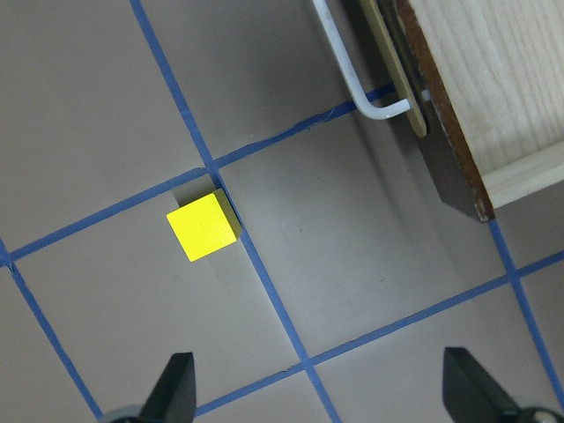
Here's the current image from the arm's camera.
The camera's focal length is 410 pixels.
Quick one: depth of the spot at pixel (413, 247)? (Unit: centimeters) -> About 42.4 centimeters.
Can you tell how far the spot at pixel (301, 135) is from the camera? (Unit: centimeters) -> About 40.7 centimeters.
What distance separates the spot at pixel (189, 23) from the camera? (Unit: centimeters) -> 38.9 centimeters.
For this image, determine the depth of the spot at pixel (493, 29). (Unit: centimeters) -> Roughly 34.5 centimeters from the viewpoint.
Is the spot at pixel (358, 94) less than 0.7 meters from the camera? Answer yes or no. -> Yes.
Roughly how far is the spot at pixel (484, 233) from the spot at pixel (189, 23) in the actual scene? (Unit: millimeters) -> roughly 362 millimeters
